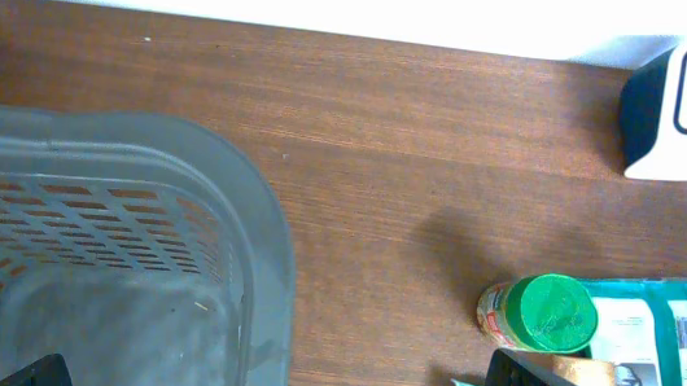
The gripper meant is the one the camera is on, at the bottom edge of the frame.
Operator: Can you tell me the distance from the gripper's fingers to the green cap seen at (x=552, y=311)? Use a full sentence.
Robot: The separation between the fingertips and the green cap seen at (x=552, y=311) measures 35cm.
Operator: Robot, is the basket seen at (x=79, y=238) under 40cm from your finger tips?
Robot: Yes
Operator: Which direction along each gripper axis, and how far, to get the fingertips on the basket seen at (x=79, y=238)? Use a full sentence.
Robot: Measured from the fingertips in gripper coordinates, the basket seen at (x=79, y=238) lies 15cm to the left, 7cm down and 20cm forward.
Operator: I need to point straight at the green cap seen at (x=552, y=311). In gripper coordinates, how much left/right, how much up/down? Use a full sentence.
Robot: To line the gripper up with the green cap seen at (x=552, y=311) in its own frame, it should move 23cm to the right and 15cm down.
